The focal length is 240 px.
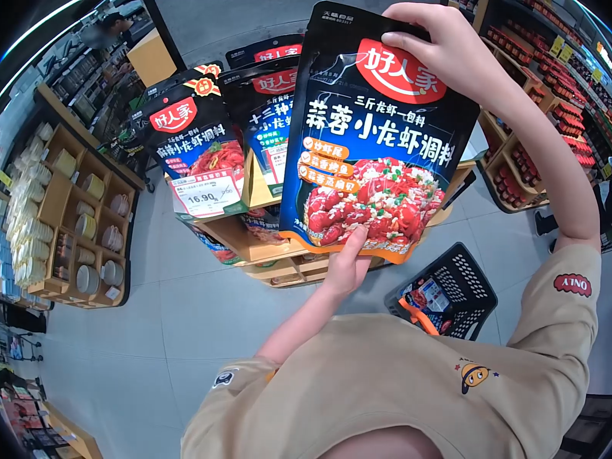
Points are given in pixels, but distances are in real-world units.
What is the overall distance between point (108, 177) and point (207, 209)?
2.089m

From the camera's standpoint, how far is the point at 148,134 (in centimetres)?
35.1

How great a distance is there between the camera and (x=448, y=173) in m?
0.210

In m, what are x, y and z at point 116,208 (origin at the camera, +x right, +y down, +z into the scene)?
(-1.800, -0.220, 1.684)

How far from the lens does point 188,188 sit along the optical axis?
42.8 cm

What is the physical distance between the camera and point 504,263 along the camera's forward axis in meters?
1.500

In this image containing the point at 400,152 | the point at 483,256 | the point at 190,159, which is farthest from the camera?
the point at 483,256

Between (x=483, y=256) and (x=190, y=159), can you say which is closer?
(x=190, y=159)

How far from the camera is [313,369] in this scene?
9.38 inches

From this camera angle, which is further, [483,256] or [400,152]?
[483,256]

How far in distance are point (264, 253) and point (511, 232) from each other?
2090 millimetres

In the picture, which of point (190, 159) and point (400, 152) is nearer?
point (400, 152)

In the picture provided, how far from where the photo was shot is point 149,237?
1791 millimetres

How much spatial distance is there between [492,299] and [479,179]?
1.313 meters

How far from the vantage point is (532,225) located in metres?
1.438

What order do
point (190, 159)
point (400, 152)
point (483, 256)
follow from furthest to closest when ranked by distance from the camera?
point (483, 256) > point (190, 159) > point (400, 152)

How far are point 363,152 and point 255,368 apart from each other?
1.099ft

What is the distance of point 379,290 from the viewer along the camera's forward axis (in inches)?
54.93

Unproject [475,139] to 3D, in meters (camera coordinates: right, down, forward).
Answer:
(0.429, -0.237, 0.452)

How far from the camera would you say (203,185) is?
0.423 m

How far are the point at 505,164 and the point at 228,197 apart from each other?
2.025m

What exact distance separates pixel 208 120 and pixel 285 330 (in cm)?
37.1

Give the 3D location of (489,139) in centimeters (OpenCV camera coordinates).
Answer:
(146.1, -74.5, 135.4)
